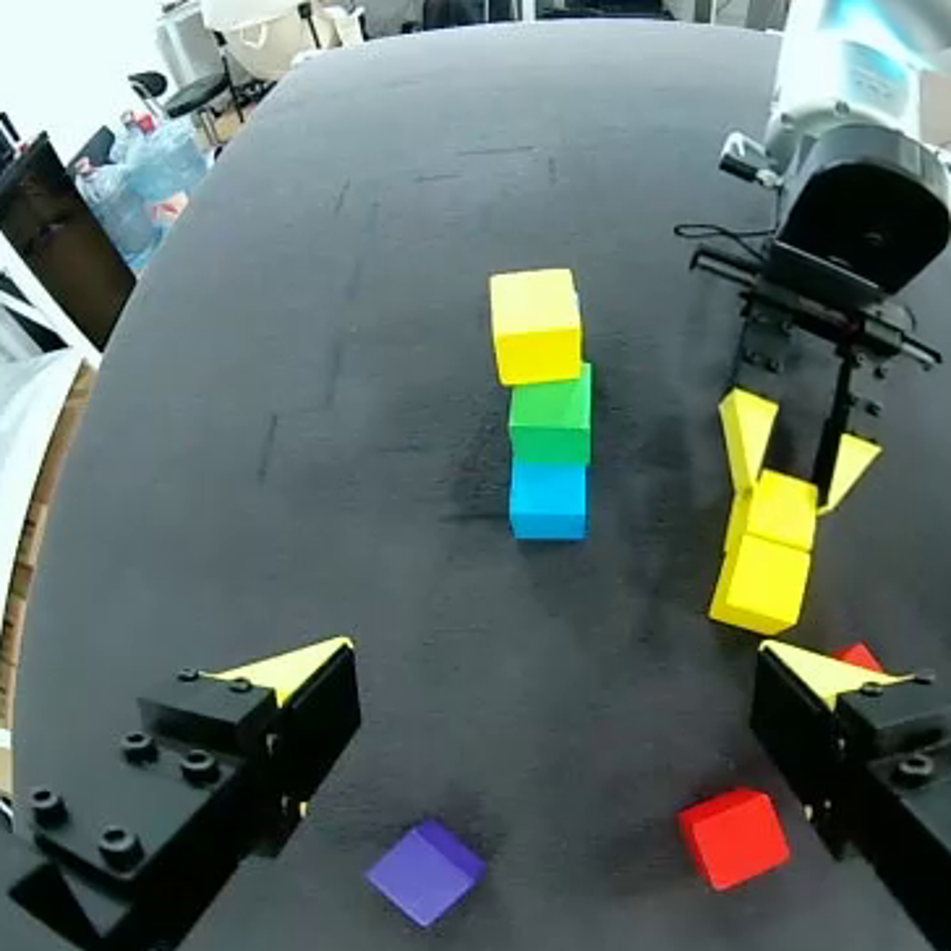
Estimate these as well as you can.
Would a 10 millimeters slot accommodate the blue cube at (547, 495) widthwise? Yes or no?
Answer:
No
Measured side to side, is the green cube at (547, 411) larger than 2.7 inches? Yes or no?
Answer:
No
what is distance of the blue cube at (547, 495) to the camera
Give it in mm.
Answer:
Roughly 218 millimeters
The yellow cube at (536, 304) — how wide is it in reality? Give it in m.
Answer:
Roughly 0.03 meters
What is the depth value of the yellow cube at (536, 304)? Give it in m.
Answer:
Roughly 0.19 meters
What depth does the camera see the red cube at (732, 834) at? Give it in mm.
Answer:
Roughly 153 millimeters
